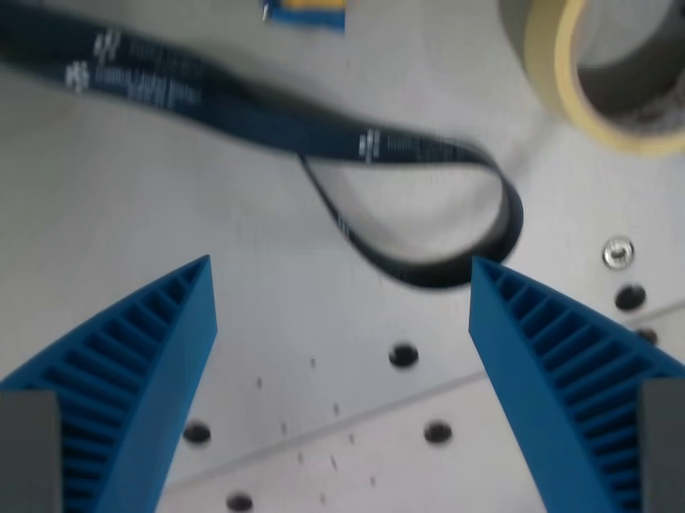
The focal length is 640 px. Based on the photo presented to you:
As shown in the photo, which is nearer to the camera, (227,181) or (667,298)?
(227,181)

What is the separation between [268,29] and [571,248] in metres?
0.203

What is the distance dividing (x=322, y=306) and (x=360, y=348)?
0.037m

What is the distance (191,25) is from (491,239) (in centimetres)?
19.3

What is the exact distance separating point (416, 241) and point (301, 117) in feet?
0.316

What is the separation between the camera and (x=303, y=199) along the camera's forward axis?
1.156 ft

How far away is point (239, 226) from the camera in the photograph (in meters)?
0.358

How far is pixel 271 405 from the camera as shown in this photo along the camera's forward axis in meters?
0.406

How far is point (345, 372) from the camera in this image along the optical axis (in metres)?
0.398

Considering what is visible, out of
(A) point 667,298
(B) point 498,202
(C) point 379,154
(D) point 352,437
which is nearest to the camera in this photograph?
(C) point 379,154

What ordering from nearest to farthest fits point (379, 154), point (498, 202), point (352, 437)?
1. point (379, 154)
2. point (498, 202)
3. point (352, 437)

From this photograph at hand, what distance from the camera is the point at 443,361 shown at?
1.300 feet

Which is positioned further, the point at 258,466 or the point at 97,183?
the point at 258,466

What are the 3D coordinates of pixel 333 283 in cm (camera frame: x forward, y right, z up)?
(37.3, -0.7, -1.2)

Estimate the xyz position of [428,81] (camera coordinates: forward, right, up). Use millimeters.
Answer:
(331, 42, 93)

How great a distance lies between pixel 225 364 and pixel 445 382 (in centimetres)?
13.6

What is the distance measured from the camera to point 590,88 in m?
0.332

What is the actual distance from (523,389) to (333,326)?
0.871 feet

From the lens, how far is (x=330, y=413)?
0.409m

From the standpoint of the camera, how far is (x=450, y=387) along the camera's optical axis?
40.4 cm

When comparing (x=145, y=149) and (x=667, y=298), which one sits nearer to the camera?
(x=145, y=149)

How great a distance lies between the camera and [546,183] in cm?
35.2

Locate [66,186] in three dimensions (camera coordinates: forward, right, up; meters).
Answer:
(0.347, -0.148, 0.041)
